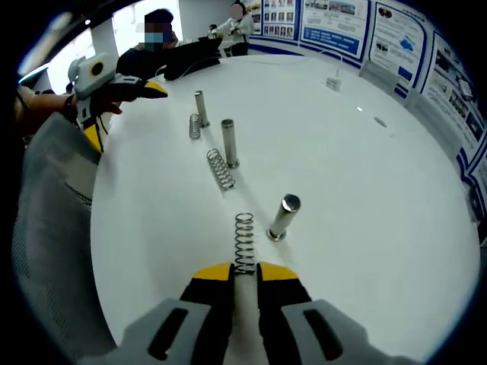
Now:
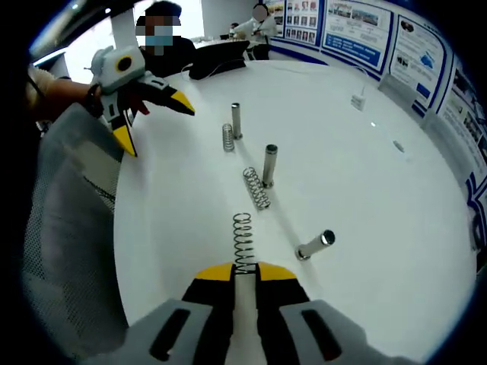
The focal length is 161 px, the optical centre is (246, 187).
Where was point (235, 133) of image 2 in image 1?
[202, 121]
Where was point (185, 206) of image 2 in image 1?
[152, 195]
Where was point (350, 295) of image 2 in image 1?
[339, 279]
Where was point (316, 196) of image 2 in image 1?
[288, 172]
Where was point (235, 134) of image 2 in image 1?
[202, 122]
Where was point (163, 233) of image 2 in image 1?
[132, 224]
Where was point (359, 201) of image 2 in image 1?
[338, 175]
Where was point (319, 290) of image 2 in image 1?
[300, 275]
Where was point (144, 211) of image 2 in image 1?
[117, 204]
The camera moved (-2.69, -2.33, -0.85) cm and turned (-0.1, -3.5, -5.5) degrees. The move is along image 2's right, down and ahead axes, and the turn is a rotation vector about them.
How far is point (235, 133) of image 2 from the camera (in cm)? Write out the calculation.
In image 1: (202, 121)
Lens distortion: too large to triangulate
Depth by eye ≈ 23.3 cm
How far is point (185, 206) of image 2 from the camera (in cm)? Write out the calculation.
In image 1: (152, 195)
Lens distortion: too large to triangulate
Depth by eye ≈ 17.7 cm
